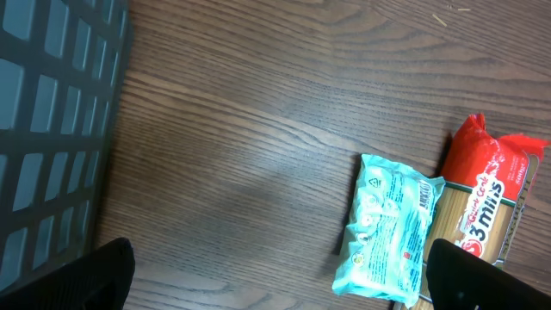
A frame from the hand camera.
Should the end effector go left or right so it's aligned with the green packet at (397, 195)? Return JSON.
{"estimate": "right"}

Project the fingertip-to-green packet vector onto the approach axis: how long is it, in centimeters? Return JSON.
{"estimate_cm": 13.9}

